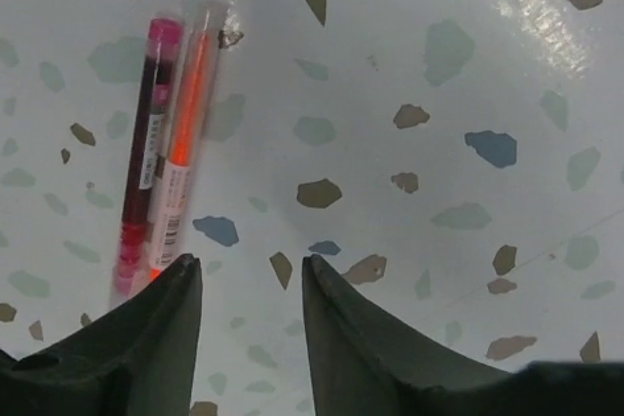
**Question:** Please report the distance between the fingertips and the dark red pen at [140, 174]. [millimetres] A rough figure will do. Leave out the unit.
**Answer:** 58

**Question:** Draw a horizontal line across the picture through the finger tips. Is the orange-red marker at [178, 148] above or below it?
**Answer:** Above.

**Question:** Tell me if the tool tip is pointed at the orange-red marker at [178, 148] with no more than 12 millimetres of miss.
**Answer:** No.

